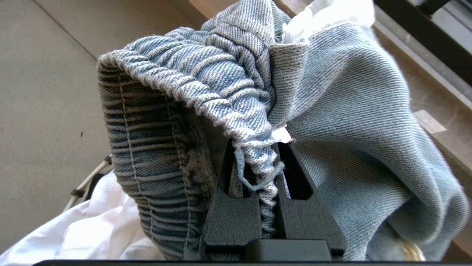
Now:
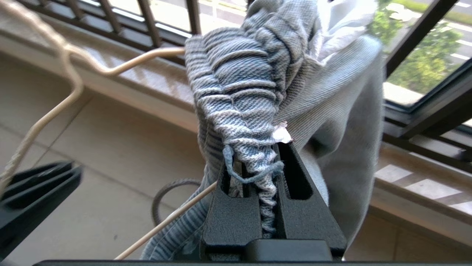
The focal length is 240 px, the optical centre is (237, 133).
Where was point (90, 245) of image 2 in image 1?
[47, 132]
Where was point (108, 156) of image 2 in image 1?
[100, 27]
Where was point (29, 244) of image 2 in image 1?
out of view
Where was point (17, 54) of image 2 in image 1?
out of view
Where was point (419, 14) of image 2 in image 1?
out of view
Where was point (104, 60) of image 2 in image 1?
out of view
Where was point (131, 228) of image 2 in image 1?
[105, 130]
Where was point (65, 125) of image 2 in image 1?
out of view
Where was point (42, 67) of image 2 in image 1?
out of view
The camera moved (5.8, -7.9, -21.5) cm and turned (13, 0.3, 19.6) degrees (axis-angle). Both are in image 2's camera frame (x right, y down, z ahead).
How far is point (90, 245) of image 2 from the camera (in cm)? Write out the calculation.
Same point in image 1: (47, 132)
Lens distortion: small
Without the rotation = (47, 132) rotated by (-13, -0.3, -19.6) degrees = (55, 256)
Parallax in x = 55 - 90 = -35 px
Pixels from centre = 55 - 237 = -182 px
Depth = (focal length * move right - pixels from centre * move ahead) / parallax = (240 * 5.8 - (-182) * (-21.5)) / (-35) = (1392 - 3913) / (-35) = -2521 / (-35) = 72.0 cm
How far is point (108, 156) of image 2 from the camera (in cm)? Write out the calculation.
Same point in image 1: (100, 27)
Lens distortion: small
Without the rotation = (100, 27) rotated by (-13, -0.3, -19.6) degrees = (88, 134)
Parallax in y = 134 - 156 = -22 px
Pixels from centre = 134 - 133 = 1 px
Depth = (focal length * move down - pixels from centre * move ahead) / parallax = (240 * (-7.9) - 1 * (-21.5)) / (-22) = (-1896 - (-21.5)) / (-22) = -1874.5 / (-22) = 85.2 cm
